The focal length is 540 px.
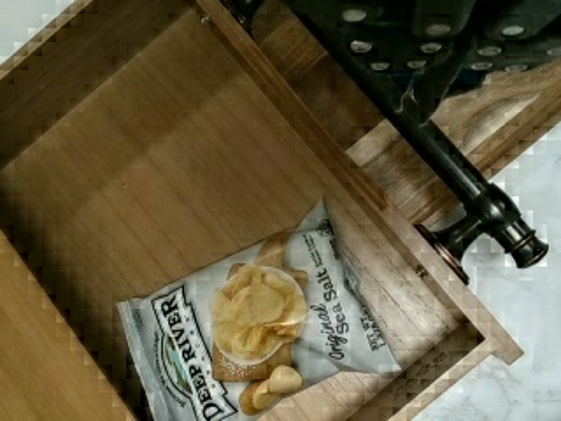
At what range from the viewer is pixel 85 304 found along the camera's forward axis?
1.429 ft

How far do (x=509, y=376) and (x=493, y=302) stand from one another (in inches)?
2.22

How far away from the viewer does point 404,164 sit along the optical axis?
0.428 metres

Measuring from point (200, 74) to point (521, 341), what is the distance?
32.9cm

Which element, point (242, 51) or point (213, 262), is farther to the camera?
point (213, 262)

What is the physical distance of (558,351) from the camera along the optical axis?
405 mm

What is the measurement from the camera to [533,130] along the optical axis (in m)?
0.414

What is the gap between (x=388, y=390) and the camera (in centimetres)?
38.4

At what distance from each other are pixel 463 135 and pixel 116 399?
1.016ft

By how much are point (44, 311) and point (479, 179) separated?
0.933 feet

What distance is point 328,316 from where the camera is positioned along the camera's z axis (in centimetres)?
36.1

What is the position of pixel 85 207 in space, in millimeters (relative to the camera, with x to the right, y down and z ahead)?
(-156, -2, 444)

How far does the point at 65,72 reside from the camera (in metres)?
0.417

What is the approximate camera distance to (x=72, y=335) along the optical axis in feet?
1.084

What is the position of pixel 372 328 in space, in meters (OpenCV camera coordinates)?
(0.062, 0.080, 0.364)

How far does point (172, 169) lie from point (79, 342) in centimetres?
15.8

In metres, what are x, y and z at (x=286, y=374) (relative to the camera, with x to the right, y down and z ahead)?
(0.004, 0.113, 0.374)

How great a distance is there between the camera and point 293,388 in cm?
37.6

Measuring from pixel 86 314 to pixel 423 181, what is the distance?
285mm

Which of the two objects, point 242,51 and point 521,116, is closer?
point 242,51

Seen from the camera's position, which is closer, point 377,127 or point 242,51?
point 242,51
